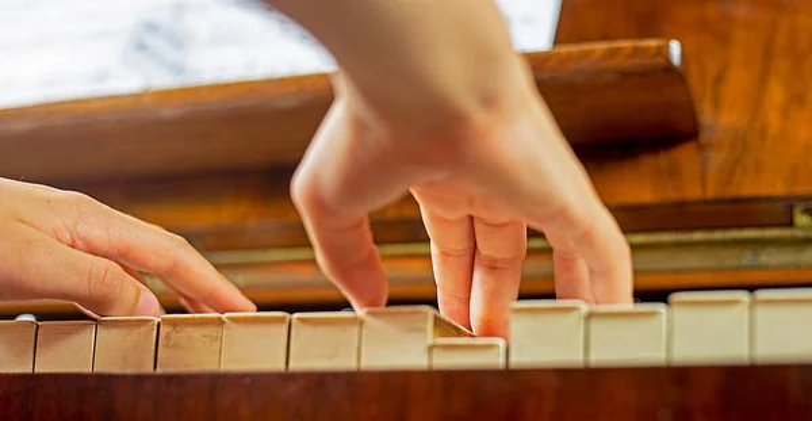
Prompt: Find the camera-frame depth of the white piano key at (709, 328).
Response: 17.7 inches

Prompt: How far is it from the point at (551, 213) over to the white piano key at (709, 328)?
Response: 2.7 inches

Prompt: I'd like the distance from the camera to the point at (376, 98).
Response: 16.9 inches

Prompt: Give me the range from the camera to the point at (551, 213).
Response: 19.5 inches

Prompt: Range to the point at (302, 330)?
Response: 19.0 inches

